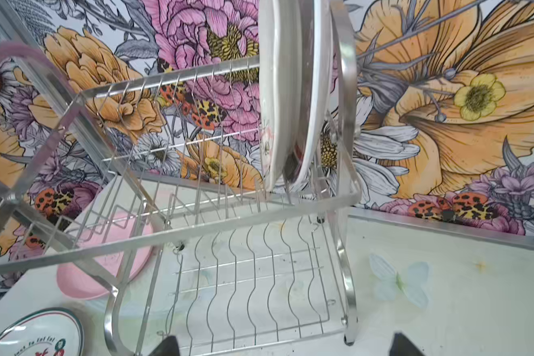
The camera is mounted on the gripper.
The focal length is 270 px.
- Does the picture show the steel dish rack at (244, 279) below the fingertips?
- No.
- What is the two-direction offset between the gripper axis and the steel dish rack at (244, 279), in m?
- It's 0.071 m to the left and 0.280 m down.
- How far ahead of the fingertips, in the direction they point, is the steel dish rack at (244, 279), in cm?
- Roughly 33.5 cm ahead of the tips.
